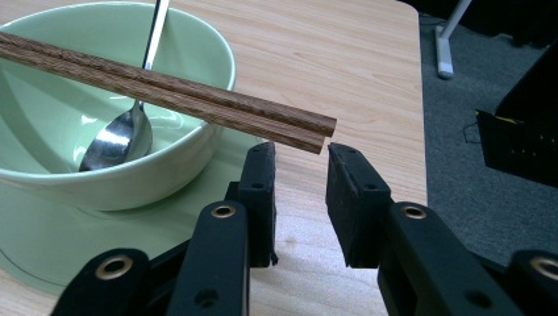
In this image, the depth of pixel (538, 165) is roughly 1.081 m.
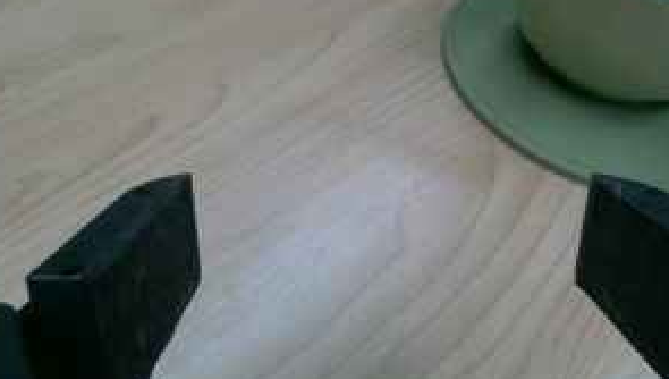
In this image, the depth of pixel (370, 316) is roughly 0.161 m.
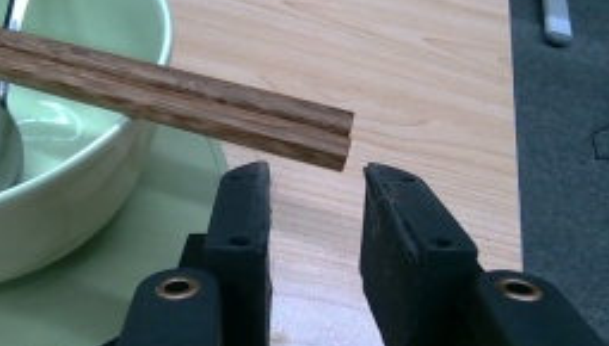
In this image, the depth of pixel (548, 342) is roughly 0.061 m.
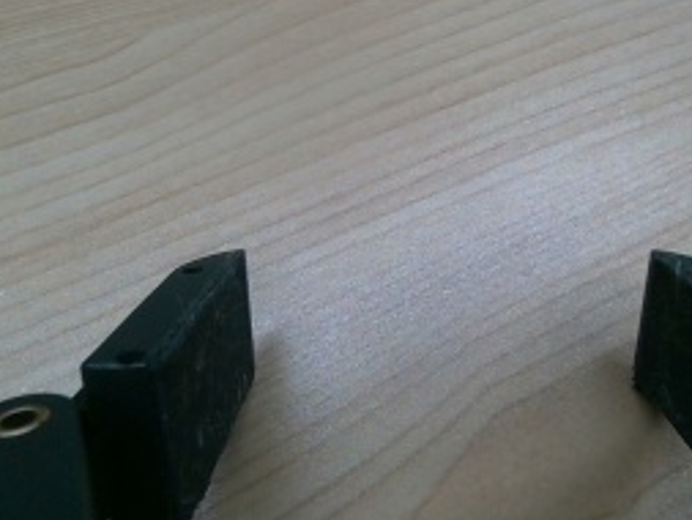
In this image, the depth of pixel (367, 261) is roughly 0.118 m.
